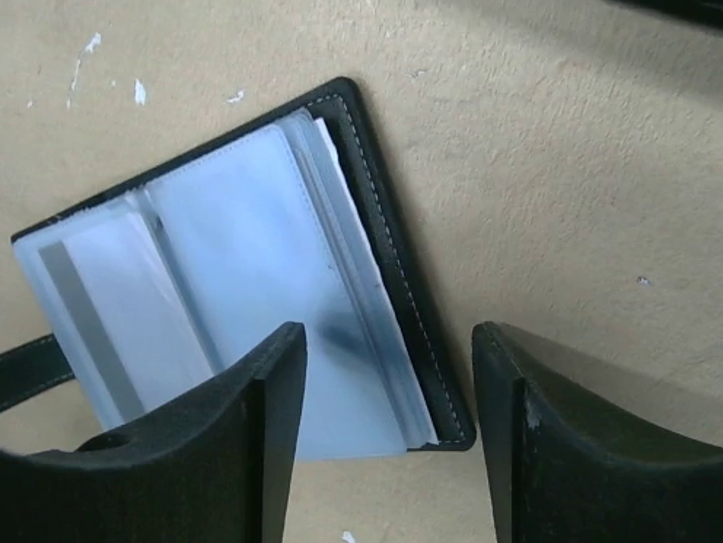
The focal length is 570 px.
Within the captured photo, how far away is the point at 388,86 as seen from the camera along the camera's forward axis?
14.0 centimetres

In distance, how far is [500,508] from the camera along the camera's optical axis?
4.43 inches

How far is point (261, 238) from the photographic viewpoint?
0.518 ft

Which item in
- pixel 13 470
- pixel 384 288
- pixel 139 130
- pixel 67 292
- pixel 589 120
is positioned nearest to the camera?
pixel 13 470

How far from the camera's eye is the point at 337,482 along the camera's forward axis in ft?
0.65

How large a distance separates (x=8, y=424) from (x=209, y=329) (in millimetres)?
181

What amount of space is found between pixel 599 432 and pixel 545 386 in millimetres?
21

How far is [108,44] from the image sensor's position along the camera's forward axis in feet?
0.58

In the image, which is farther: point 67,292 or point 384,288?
point 67,292

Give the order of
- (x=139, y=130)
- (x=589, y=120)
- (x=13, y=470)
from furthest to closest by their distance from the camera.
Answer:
(x=139, y=130) > (x=589, y=120) > (x=13, y=470)

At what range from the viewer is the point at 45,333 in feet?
0.82

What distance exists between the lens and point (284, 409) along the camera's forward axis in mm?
119

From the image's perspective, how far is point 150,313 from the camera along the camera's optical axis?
0.632ft

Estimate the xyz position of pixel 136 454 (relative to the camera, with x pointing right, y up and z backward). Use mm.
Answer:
(-26, -21, -67)

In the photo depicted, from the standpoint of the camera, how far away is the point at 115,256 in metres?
0.19

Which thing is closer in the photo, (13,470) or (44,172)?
(13,470)

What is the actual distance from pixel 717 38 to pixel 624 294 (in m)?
0.06

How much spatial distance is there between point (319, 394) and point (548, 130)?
9.6cm

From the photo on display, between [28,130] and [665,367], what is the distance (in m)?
0.22

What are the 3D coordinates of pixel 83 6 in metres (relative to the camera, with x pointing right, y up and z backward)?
(-0.084, 0.080, -0.177)

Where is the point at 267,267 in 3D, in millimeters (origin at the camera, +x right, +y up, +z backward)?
(-26, 1, -160)

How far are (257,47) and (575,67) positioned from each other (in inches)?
3.25

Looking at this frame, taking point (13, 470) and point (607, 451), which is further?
point (607, 451)
